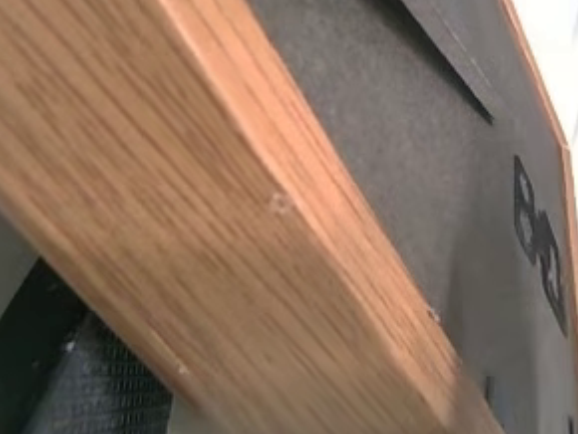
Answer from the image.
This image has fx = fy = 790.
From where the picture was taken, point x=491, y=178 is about 11.8 cm away.
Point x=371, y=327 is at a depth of 6.2 cm.
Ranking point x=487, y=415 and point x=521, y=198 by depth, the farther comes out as point x=521, y=198.
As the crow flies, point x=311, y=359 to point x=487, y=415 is 2.1 cm.
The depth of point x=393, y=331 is 6.4 cm.
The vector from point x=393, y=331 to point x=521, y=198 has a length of 7.6 cm.
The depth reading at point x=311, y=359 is 6.6 cm.
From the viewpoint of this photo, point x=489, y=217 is 11.3 cm away.
